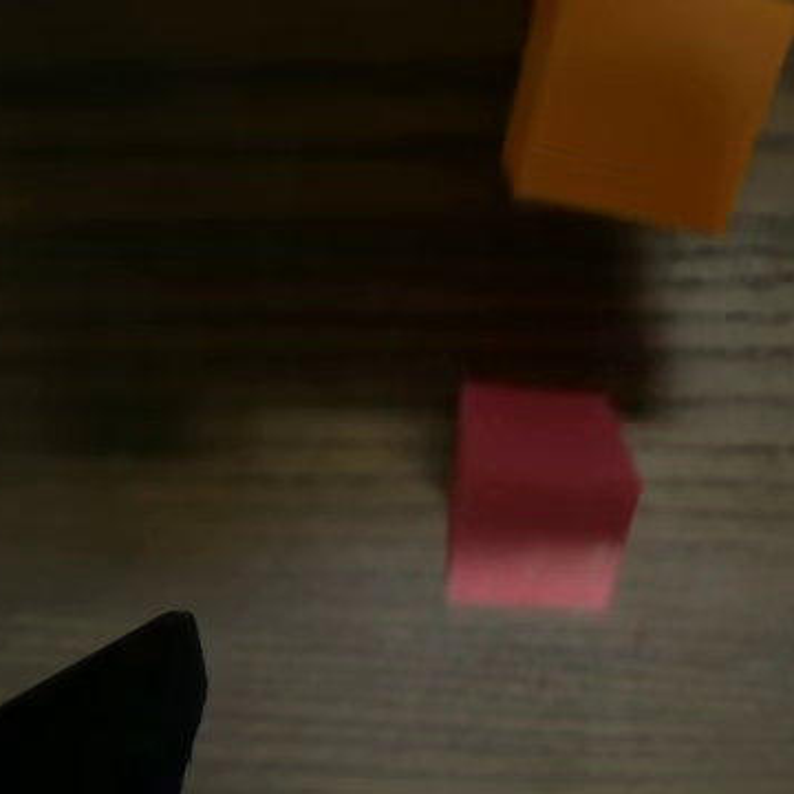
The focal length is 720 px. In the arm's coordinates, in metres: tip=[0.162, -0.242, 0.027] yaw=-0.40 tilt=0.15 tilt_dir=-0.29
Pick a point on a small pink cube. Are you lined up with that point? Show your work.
Small pink cube: pixel (543, 497)
Where the gripper would land: (493, 606)
Gap right in the image ~ 0.007 m
Gap up in the image ~ 0.018 m
Image right, in the arm's axes = (cos(yaw), sin(yaw)) = (cos(-0.40), sin(-0.40)) = (0.921, -0.389)
Image up, in the arm's axes = (-sin(yaw), cos(yaw)) = (0.389, 0.921)
Move = gap right * image right + gap up * image up = 0.007 * (0.921, -0.389) + 0.018 * (0.389, 0.921) = (0.013, 0.014) m
New position = tip + move = (0.162, -0.242) + (0.013, 0.014) = (0.175, -0.228) m
Length of the move = sqrt(0.013**2 + 0.014**2) = 0.019 m
Lined up (within 0.02 m)? 0.019 < 0.02, so yes
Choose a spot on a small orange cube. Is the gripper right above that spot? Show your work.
Small orange cube: pixel (647, 100)
Where the gripper would land: (493, 606)
Gap right in the image ~ 0.018 m
Gap up in the image ~ 0.070 m
Image right, in the arm's axes = (cos(yaw), sin(yaw)) = (cos(-0.40), sin(-0.40)) = (0.921, -0.389)
Image up, in the arm's axes = (-sin(yaw), cos(yaw)) = (0.389, 0.921)
Move = gap right * image right + gap up * image up = 0.018 * (0.921, -0.389) + 0.070 * (0.389, 0.921) = (0.044, 0.057) m
New position = tip + move = (0.162, -0.242) + (0.044, 0.057) = (0.206, -0.185) m
Length of the move = sqrt(0.044**2 + 0.057**2) = 0.072 m
Lined up (within 0.02 m)? 0.072 >= 0.02, so no
